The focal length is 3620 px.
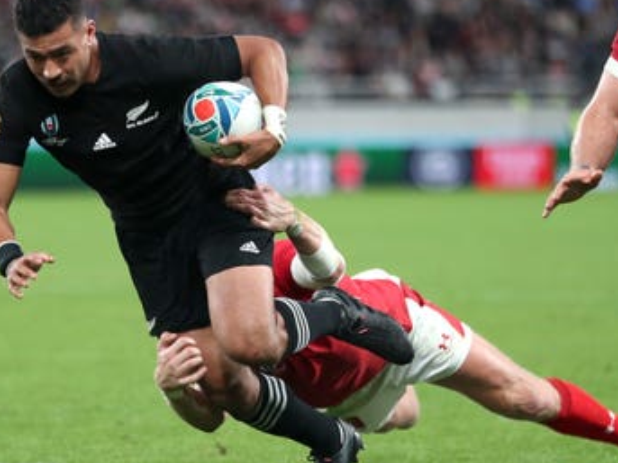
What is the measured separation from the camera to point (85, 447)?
57.3ft

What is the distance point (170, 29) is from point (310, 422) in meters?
52.0

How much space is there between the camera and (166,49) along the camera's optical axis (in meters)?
15.0

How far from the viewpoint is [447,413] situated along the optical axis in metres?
20.0

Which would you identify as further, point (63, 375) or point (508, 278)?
point (508, 278)

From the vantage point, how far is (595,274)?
35.8 metres

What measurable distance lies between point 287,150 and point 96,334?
34899mm

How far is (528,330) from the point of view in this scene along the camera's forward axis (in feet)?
89.1

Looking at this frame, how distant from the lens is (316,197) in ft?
200

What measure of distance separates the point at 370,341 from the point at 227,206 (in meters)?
0.88

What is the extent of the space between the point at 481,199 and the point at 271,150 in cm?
4582

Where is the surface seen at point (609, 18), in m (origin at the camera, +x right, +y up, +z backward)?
(5.91, 4.17, -70.95)

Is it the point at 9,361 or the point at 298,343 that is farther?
the point at 9,361

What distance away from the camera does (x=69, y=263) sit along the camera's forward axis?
129ft

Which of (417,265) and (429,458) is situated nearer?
(429,458)

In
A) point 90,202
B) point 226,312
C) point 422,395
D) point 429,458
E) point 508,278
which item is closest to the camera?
point 226,312

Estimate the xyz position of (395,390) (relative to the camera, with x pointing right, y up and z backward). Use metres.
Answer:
(0.37, -0.67, -15.28)

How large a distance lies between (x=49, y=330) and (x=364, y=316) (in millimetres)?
13922

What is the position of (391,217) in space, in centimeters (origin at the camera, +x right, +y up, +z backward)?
(116, 20, -5065)

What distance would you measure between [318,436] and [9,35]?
50329mm

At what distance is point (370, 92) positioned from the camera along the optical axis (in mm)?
65542

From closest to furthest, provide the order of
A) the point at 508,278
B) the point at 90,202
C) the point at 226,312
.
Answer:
the point at 226,312
the point at 508,278
the point at 90,202

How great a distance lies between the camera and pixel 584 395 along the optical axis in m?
15.3
